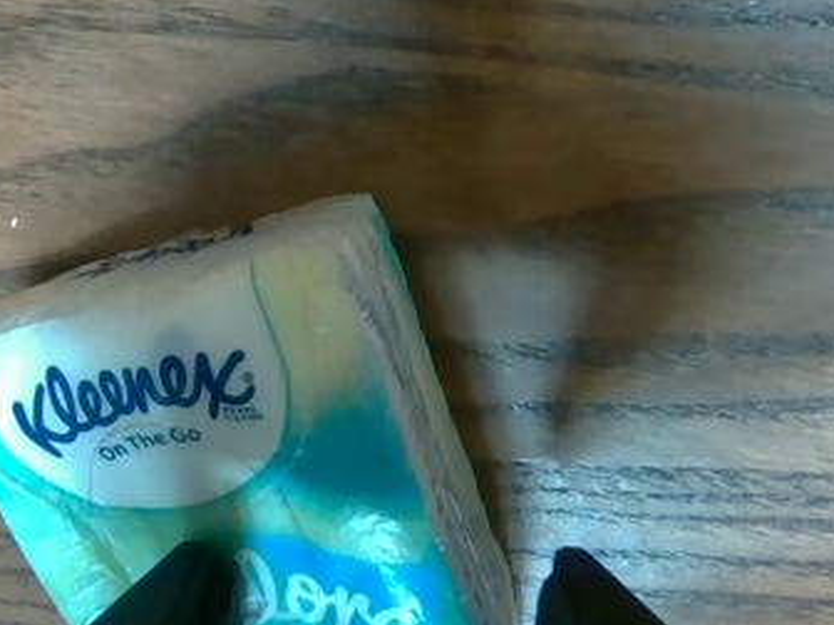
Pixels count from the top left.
the soft teal-and-white Kleenex tissue pack near 199,425 side relative to gripper (left/right) ... Left.
the soft teal-and-white Kleenex tissue pack near 199,425 range from camera ... 8.4 centimeters.
